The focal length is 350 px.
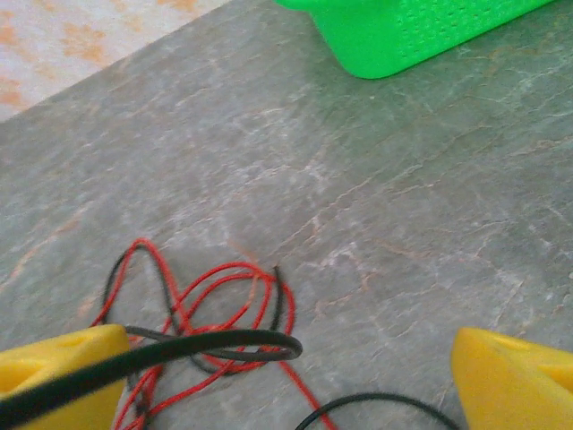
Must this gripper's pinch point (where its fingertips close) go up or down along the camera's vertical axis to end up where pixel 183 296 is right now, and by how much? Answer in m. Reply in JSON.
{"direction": "down", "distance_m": 0.022}

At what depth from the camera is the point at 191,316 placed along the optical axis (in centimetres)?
23.5

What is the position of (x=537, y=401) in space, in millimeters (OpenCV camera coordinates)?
(45, 35, 63)

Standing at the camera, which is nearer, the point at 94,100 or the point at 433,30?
the point at 433,30

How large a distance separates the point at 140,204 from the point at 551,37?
13.28 inches

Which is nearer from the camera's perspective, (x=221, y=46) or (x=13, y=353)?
(x=13, y=353)

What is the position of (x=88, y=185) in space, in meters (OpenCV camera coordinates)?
(-0.204, -0.027, 0.352)

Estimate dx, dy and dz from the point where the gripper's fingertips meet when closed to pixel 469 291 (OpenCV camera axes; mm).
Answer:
(93, 6, 88)

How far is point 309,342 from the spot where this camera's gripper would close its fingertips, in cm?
11.3

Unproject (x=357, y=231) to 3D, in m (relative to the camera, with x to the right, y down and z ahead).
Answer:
(0.042, 0.012, 0.220)

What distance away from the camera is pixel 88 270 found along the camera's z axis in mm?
294

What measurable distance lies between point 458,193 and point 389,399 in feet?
0.398

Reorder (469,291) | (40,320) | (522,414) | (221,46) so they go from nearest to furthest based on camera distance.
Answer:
(522,414), (469,291), (40,320), (221,46)

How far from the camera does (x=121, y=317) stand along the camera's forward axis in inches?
10.11

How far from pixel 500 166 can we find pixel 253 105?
204 millimetres

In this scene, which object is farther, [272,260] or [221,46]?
[221,46]

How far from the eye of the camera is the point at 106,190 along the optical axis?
33.7 cm

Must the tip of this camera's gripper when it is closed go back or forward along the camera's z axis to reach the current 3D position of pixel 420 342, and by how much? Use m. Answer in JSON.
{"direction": "forward", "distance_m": 0.085}

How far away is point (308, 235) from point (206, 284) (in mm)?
79

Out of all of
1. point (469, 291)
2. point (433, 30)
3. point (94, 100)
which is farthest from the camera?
point (94, 100)

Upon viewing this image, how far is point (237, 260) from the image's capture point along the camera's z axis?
243 millimetres

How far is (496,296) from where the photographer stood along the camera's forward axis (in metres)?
0.175

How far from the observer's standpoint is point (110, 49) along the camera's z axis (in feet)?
1.486

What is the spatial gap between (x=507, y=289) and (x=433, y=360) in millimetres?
52

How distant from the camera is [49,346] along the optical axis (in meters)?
0.077

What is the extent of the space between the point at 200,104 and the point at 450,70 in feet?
0.744

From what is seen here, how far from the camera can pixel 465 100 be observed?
0.236 m
